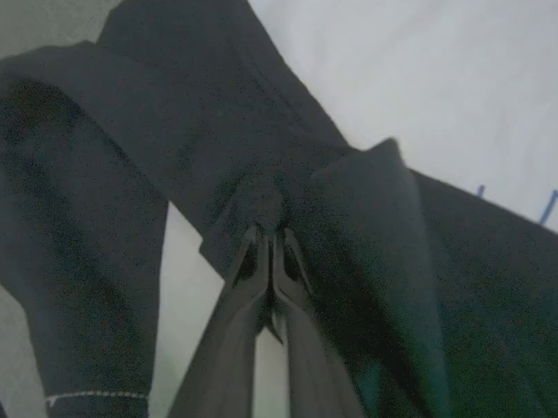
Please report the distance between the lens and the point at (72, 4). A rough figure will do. Around 15 centimeters
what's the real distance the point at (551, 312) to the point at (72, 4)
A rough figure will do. Around 23 centimeters
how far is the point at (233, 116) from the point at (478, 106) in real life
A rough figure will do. Around 8 centimeters
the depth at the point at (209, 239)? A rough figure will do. Around 11 centimeters
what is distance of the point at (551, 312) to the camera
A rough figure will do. Around 10 centimeters
